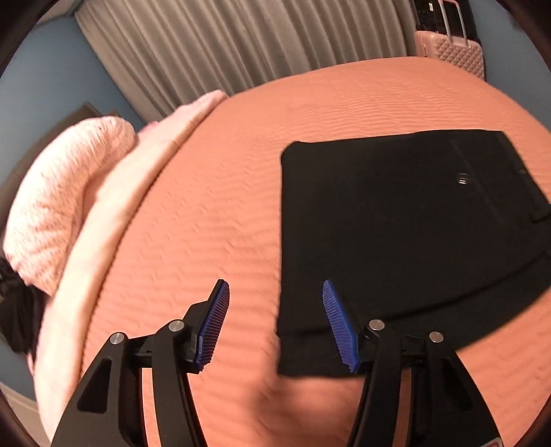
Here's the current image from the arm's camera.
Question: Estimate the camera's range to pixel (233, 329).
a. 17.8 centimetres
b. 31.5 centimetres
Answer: a.

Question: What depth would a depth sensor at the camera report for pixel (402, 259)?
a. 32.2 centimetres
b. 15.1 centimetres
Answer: b.

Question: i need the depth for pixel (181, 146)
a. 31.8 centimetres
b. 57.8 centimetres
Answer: b.

